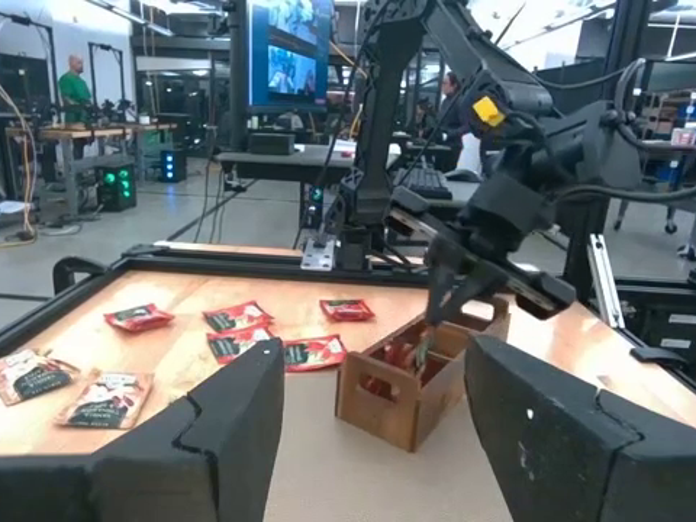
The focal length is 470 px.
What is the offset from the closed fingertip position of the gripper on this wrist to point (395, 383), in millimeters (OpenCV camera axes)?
(33, 79, 271)

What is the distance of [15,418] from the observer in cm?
38.2

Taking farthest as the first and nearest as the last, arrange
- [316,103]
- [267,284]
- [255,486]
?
1. [316,103]
2. [267,284]
3. [255,486]

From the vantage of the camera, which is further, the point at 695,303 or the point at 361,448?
the point at 695,303

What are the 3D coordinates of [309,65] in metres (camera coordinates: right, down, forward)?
(-0.124, -0.625, 1.505)

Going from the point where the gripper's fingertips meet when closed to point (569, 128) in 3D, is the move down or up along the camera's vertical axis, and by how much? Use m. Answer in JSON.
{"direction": "up", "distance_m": 0.133}

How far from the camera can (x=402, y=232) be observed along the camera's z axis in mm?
470

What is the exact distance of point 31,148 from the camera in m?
3.817

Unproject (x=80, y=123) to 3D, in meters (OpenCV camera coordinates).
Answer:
(-2.533, -1.297, 4.321)

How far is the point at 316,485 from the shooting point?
34.3cm

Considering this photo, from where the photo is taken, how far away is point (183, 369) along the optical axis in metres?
0.479

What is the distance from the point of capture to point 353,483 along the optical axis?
346 mm

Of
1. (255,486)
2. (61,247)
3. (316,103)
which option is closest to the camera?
(255,486)

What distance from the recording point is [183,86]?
486.0 centimetres

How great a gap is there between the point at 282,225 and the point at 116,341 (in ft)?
11.692

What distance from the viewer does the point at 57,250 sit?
11.283 feet

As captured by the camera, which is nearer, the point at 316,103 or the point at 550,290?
the point at 550,290

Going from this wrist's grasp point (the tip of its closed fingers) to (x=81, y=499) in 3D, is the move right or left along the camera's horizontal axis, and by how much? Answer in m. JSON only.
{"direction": "left", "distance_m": 0.026}

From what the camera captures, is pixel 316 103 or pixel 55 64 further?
pixel 55 64

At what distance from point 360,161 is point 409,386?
41.2 centimetres

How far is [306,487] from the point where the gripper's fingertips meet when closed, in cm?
27.3

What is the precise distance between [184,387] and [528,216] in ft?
1.143

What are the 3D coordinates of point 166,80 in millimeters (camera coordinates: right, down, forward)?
(-1899, -1882, 4814)

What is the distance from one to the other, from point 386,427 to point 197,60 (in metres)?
5.190

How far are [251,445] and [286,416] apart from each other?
0.360 m

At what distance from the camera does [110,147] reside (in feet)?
15.486

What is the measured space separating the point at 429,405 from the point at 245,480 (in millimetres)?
342
